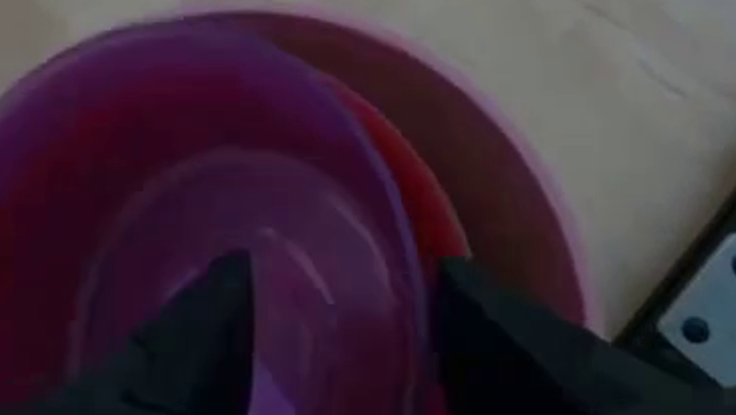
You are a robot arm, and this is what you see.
What distance is the point at <664, 228> from the camera at? Round it.
=> 29 centimeters
How far is the point at <61, 95> from where the picture was taken? Round it.
=> 11 centimeters
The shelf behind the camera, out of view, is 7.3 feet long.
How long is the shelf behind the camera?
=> 7.3 feet
quick q: the purple bowl at <134, 230> under 30 centimeters from the cam?
=> Yes
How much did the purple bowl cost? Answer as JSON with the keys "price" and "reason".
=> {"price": null, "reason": "The photo can't show what the bowl cost."}
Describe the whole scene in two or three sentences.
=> Round bowls in purple, red and pink are stacked inside one another on a pale surface. Two dark, blurry gripper fingers reach in from the bottom, and a dark object with a light grey plate that has dark round holes is at the right edge. The image is dark and somewhat blurry.
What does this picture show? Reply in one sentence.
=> It shows a dim close-up from above of nested purple, red and pink bowls on a pale surface, with dark gripper fingers at the bottom edge.
Guess how far the point at <720, 357> is from the lens. Round it.
=> 26 centimeters
